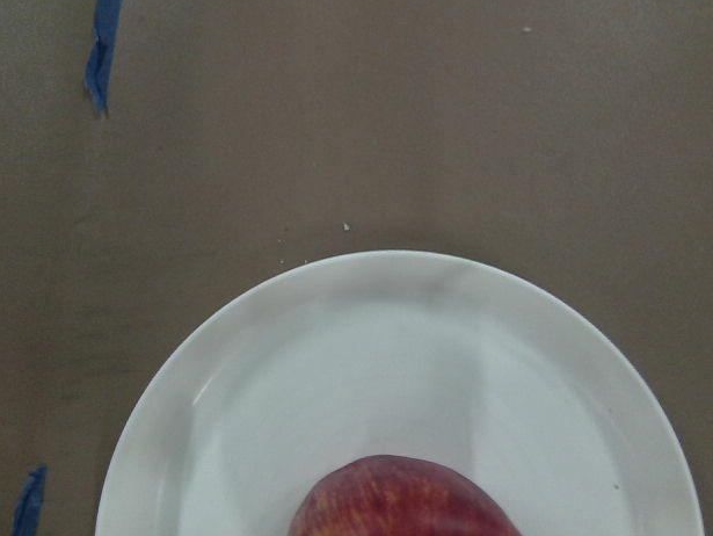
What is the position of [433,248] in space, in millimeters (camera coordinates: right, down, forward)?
(27, -7, 192)

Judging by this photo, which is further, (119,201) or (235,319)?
(119,201)

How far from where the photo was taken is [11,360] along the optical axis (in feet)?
0.621

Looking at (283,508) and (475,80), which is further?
(475,80)

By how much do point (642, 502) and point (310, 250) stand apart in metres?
0.136

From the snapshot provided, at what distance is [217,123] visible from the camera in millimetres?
199

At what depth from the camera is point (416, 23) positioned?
8.02 inches

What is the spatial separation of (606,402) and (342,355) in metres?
0.086

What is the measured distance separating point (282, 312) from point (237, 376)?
0.085 ft

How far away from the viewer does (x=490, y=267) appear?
172mm

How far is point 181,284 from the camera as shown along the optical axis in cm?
19.2

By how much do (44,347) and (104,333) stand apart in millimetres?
22

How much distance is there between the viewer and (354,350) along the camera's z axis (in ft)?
0.595

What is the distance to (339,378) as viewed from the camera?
181mm

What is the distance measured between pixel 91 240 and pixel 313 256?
8.1 cm

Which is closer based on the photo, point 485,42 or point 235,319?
point 235,319

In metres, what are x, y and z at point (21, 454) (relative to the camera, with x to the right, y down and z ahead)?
(-0.116, 0.065, 0.185)

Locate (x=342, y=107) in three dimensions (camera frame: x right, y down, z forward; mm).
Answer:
(-5, -59, 200)

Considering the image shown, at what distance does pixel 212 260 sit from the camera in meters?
0.193

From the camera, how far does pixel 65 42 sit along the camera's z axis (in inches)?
8.05

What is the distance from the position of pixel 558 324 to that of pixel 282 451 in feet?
0.325
